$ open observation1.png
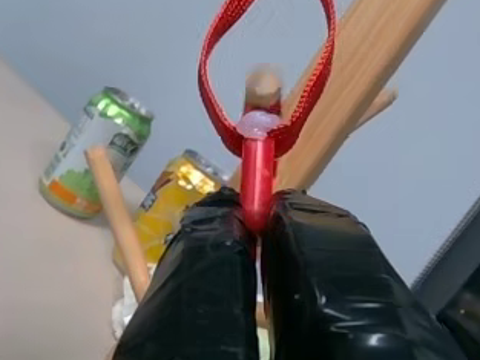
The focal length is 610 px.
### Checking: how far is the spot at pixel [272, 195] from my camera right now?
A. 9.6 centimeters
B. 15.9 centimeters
A

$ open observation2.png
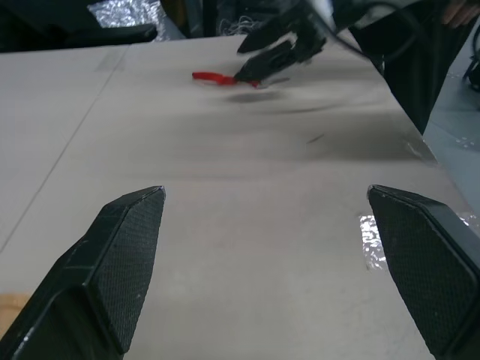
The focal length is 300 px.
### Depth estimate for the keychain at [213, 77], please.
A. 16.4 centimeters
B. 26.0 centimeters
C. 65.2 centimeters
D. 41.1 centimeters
D

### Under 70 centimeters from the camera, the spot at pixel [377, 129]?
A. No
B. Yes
B

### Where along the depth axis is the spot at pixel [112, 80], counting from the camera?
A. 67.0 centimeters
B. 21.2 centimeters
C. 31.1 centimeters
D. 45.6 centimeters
D

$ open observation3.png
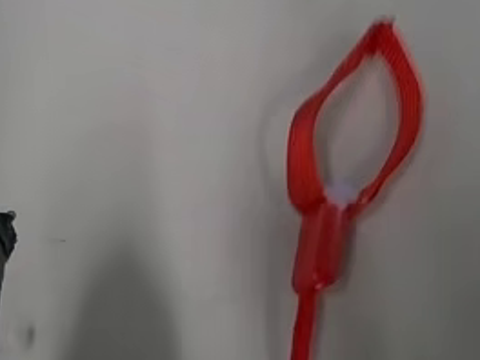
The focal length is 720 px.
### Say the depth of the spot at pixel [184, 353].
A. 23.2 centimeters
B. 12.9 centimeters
B

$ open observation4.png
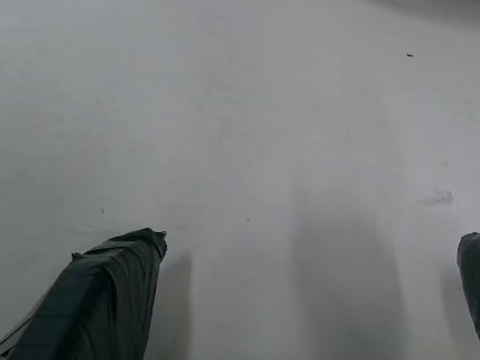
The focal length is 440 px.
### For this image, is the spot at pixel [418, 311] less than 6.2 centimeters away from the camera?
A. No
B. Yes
A

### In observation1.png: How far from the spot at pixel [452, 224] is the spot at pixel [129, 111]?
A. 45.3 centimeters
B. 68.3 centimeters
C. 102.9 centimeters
A

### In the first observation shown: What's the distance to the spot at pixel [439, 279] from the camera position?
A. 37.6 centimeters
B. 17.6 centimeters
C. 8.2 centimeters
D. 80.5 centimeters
D

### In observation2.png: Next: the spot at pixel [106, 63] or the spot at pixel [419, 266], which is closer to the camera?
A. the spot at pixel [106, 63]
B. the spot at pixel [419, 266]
B

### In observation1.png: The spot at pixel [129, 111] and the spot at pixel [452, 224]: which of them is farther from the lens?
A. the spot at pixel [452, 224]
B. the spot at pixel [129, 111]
A

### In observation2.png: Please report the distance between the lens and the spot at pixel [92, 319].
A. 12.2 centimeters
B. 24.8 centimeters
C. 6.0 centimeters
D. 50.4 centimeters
C

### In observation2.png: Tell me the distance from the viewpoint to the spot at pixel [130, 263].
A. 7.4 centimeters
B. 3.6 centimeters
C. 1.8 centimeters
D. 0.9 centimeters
A

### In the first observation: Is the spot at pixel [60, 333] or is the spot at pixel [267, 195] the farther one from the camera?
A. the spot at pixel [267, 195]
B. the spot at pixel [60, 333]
B

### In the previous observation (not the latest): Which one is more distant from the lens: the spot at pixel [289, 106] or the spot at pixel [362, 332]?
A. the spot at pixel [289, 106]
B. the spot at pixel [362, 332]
A

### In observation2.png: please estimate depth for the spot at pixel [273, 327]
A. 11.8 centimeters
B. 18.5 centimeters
B

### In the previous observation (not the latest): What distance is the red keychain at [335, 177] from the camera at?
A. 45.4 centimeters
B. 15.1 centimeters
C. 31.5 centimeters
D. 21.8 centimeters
B

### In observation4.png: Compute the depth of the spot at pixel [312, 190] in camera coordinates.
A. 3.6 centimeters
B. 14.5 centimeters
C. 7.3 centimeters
B

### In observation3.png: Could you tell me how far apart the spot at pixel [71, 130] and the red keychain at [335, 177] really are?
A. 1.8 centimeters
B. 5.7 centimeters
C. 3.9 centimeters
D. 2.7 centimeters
B

